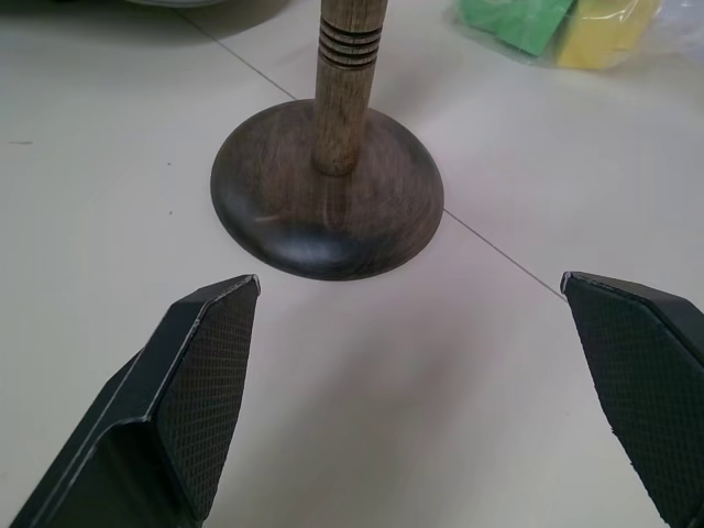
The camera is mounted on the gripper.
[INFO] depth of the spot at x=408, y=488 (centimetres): 16
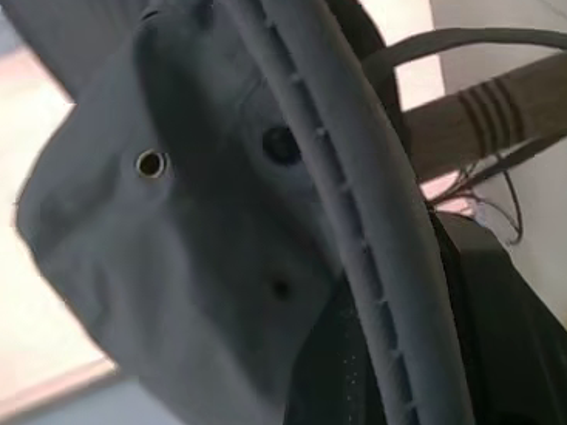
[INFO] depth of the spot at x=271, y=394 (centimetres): 11
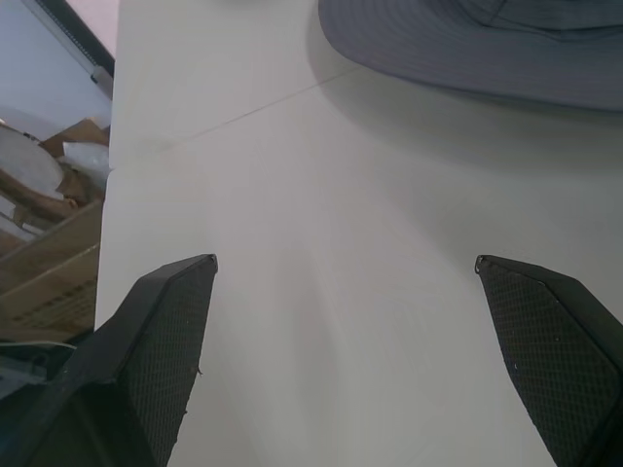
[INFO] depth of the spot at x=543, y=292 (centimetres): 7
